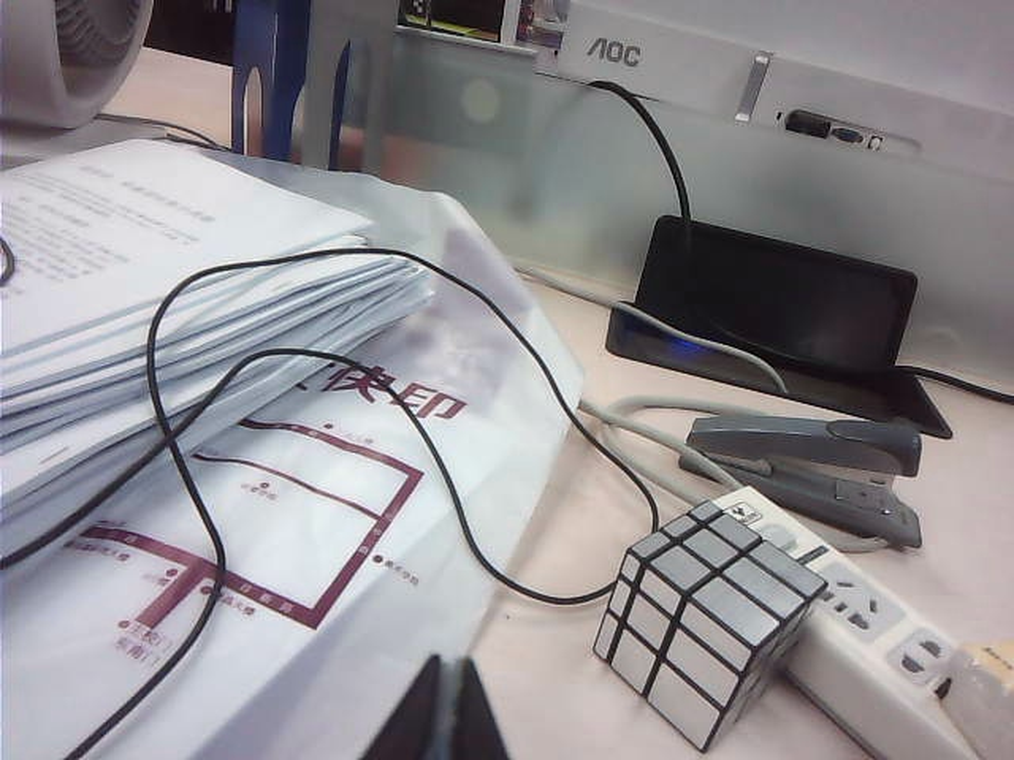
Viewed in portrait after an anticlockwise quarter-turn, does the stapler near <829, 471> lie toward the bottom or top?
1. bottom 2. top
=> 2
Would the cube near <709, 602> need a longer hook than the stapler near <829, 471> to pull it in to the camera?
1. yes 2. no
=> 2
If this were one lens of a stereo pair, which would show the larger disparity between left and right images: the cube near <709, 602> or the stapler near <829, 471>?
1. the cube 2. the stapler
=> 1
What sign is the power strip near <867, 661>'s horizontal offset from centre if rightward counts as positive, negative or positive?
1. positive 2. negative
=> 1
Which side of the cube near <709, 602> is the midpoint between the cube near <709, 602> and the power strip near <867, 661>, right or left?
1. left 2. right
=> 2
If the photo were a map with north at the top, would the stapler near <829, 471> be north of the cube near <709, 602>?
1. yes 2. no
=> 1
